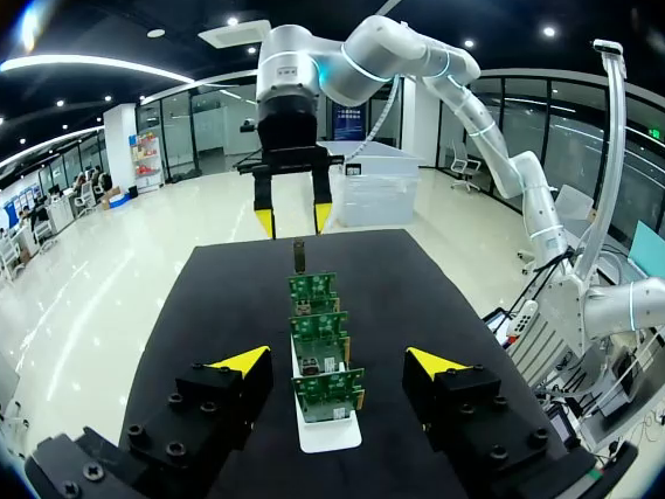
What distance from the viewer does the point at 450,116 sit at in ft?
14.184

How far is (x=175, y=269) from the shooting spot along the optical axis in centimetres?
195.5

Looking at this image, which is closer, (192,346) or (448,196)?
(192,346)

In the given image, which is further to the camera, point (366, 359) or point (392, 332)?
point (392, 332)

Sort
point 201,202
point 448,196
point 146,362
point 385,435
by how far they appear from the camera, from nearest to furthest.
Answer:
1. point 385,435
2. point 146,362
3. point 201,202
4. point 448,196

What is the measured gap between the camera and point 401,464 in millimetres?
212

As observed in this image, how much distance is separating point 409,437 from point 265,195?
0.376m

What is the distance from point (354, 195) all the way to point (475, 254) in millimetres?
1347

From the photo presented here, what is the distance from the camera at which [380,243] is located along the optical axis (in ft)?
2.336

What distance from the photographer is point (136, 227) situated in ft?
9.389

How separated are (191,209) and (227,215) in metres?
0.834

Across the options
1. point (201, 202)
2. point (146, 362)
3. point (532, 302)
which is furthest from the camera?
point (201, 202)

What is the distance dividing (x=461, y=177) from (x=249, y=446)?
5.520 meters

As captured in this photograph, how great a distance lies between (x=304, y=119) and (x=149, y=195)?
584.6 centimetres

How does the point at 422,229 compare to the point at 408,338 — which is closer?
the point at 408,338

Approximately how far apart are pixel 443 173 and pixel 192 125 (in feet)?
19.808

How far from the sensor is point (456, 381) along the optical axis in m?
0.069

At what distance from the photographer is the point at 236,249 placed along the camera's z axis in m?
0.688

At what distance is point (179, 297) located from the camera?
1.634 feet

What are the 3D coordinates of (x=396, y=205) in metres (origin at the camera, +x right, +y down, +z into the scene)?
(0.663, -0.466, 2.473)

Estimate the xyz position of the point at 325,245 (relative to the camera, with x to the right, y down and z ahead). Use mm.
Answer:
(-20, -10, 702)

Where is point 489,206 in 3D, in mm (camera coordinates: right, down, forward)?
(2641, -767, 3529)

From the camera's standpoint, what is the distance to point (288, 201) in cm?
331.7
